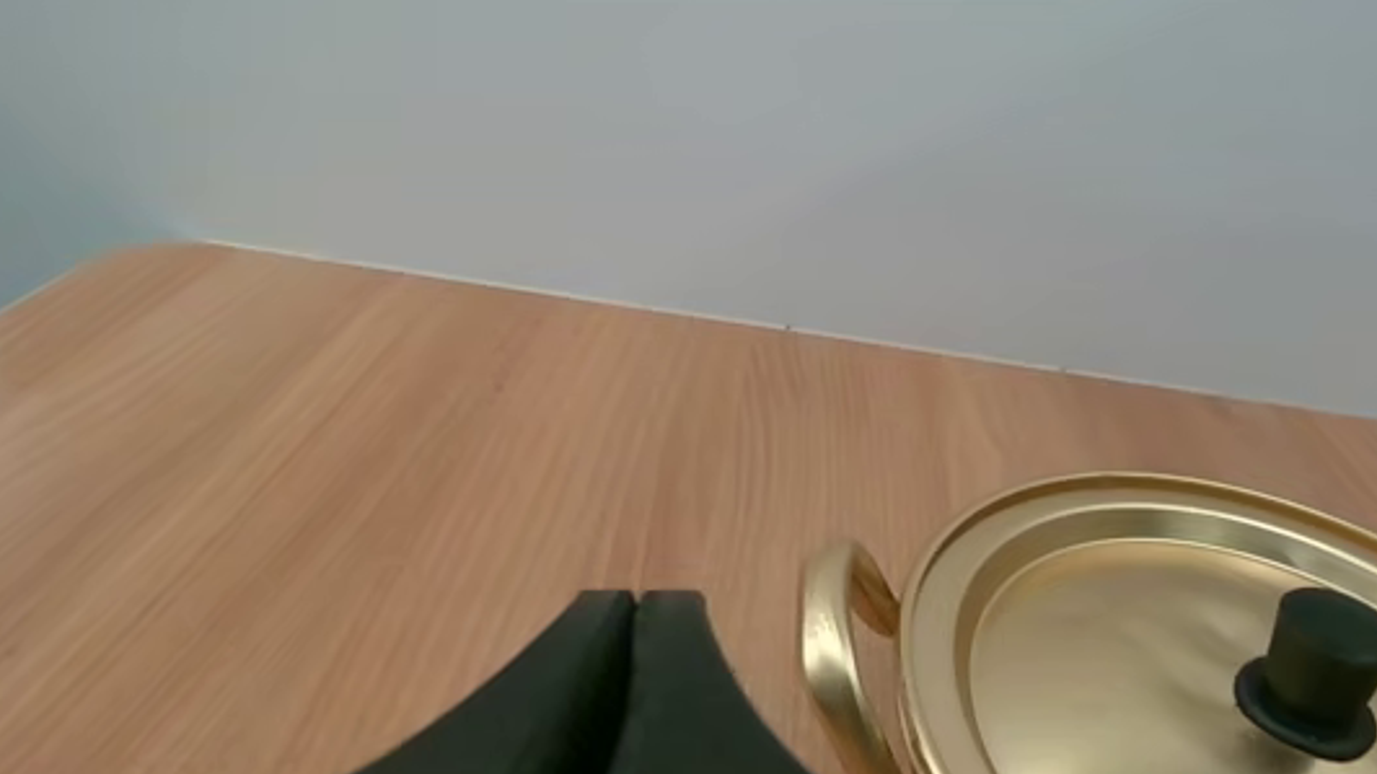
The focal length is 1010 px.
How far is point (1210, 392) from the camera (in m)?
0.494
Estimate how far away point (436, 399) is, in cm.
41.1
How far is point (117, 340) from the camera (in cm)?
42.2
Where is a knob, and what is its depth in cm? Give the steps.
Location: (1334, 648)
Endpoints: (1288, 744), (1359, 600)
Size in pixels = √((1359 − 1288)² + (744 − 600)²) = 161 px
True size ≈ 3.2 cm
Distance from the camera = focal length × true size / size in pixels = 1010 × 3.2 / 161 = 20.1 cm
